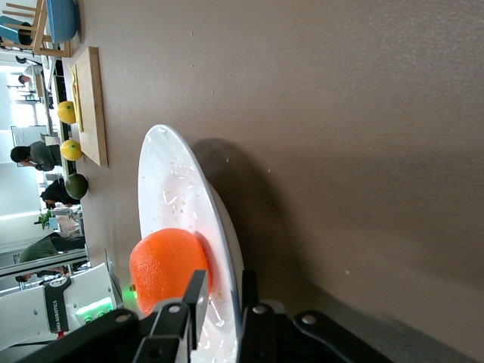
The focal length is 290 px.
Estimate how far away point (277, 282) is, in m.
0.188
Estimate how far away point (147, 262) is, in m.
0.202
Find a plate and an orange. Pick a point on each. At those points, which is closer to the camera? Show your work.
Plate: at (177, 198), depth ≈ 26.2 cm
Orange: at (165, 259), depth ≈ 20.1 cm
Compare the depths: 20.1 < 26.2
Closer: orange
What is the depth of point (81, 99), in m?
0.741
